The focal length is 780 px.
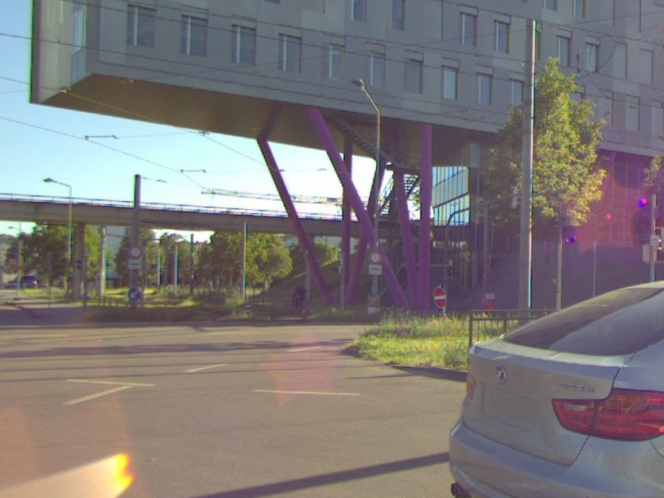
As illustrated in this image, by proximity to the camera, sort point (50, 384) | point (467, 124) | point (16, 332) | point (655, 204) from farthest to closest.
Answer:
point (467, 124) → point (655, 204) → point (16, 332) → point (50, 384)

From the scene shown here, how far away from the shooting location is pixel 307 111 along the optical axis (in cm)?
4881

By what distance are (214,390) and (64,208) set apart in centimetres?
5744

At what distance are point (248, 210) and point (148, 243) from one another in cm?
3026

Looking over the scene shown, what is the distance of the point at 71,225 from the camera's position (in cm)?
7497

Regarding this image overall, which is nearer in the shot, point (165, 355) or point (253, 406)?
point (253, 406)

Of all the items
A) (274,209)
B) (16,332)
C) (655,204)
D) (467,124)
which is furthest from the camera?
(274,209)

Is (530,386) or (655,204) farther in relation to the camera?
(655,204)

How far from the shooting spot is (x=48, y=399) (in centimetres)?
955

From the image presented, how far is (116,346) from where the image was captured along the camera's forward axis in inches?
649

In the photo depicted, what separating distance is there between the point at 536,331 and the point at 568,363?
187 mm

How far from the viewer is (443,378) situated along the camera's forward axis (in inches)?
116

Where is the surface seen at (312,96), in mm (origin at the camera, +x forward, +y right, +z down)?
(48513, -993, -8771)

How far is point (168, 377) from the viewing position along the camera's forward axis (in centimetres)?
1148

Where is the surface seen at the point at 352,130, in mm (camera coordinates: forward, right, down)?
(52767, 1514, -7515)

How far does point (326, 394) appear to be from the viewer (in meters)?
9.65

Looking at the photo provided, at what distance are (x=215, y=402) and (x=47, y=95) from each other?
47168 millimetres

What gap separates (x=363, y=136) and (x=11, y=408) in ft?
146

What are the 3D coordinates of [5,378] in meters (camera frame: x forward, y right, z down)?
(11.33, -4.16, 1.64)

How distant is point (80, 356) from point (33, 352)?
127 centimetres

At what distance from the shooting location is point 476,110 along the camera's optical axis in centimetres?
5258

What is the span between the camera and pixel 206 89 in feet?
156

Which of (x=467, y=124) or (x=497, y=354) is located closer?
(x=497, y=354)
